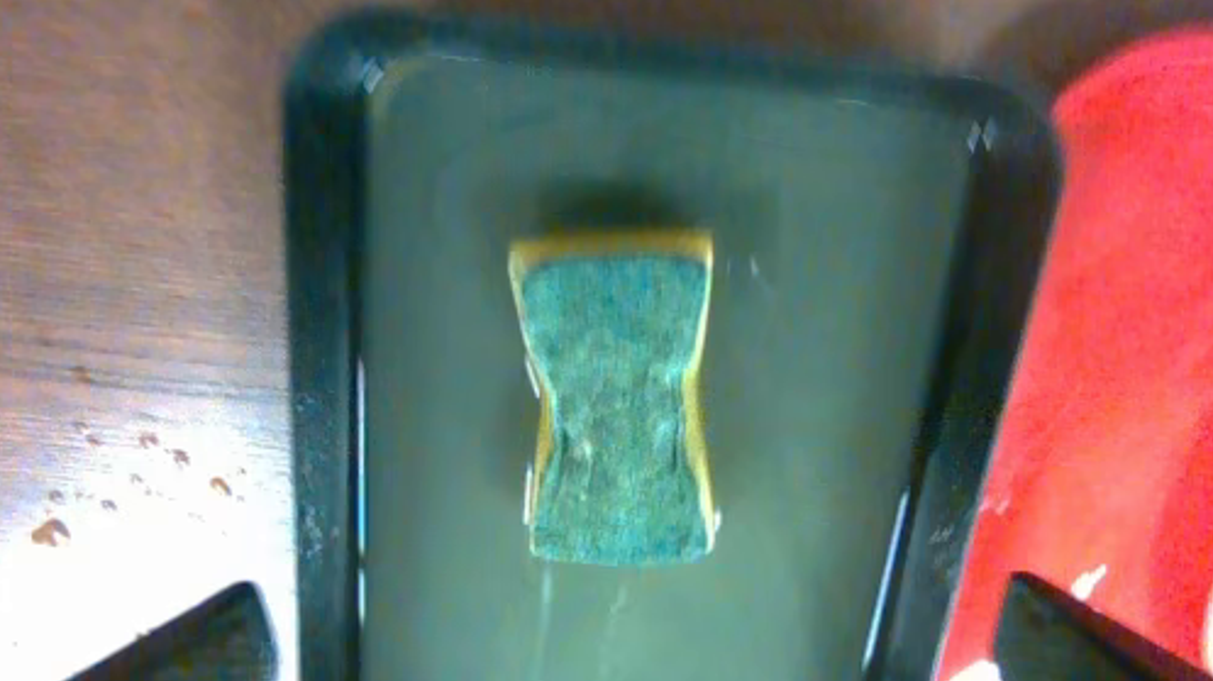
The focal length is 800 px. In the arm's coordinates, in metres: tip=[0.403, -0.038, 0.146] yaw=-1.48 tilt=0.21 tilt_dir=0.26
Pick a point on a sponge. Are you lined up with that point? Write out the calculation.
Sponge: pixel (613, 289)
Going straight down, the gripper lands at: (653, 353)
Gap right in the image ~ -0.011 m
Gap up in the image ~ 0.017 m
Image right, in the arm's axes = (cos(yaw), sin(yaw)) = (cos(-1.48), sin(-1.48)) = (0.091, -0.996)
Image up, in the arm's axes = (-sin(yaw), cos(yaw)) = (0.996, 0.091)
Move = gap right * image right + gap up * image up = -0.011 * (0.091, -0.996) + 0.017 * (0.996, 0.091) = (0.016, 0.013) m
Target = tip + move = (0.403, -0.038) + (0.016, 0.013) = (0.419, -0.025) m
Length of the move = sqrt(0.016**2 + 0.013**2) = 0.021 m
Lined up (within 0.02 m)? 0.021 >= 0.02, so no
